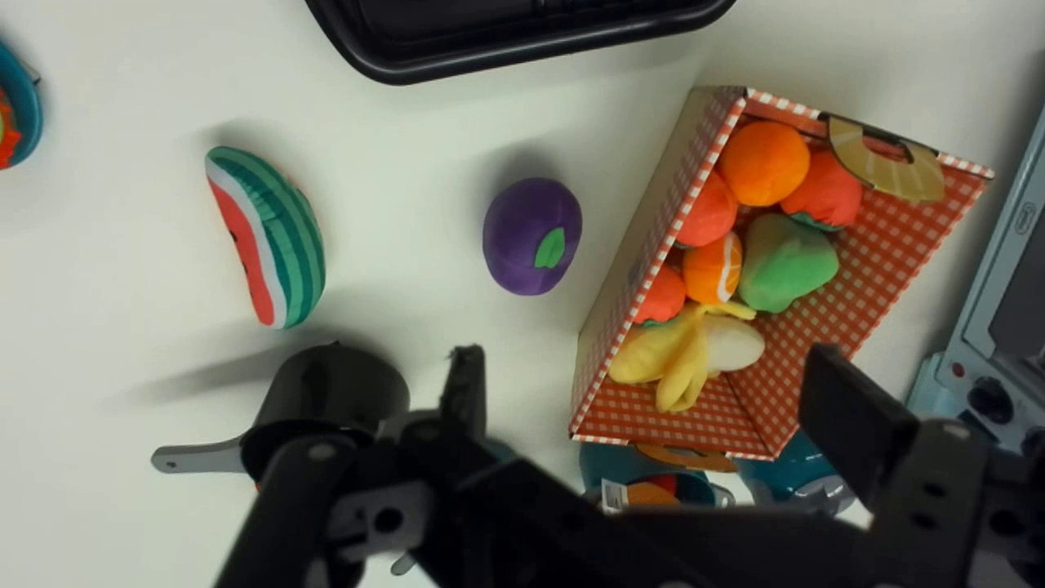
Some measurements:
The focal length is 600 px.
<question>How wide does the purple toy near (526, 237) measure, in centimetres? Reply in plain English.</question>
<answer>Measured across, the purple toy near (526, 237) comes to 6.3 cm.</answer>
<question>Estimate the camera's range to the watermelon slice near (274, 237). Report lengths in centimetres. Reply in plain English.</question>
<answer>Seen from the camera, the watermelon slice near (274, 237) lies at a depth of 37.2 cm.</answer>
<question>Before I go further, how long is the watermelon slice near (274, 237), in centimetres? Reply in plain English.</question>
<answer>A ruler laid along the watermelon slice near (274, 237) would read about 11.7 cm.</answer>
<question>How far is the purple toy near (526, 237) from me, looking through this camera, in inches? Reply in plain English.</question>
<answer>Along the camera's viewing axis, the purple toy near (526, 237) is 14.5 in out.</answer>
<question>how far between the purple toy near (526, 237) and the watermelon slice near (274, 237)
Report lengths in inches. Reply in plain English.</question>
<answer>Between the purple toy near (526, 237) and the watermelon slice near (274, 237), the distance is 6.2 in.</answer>
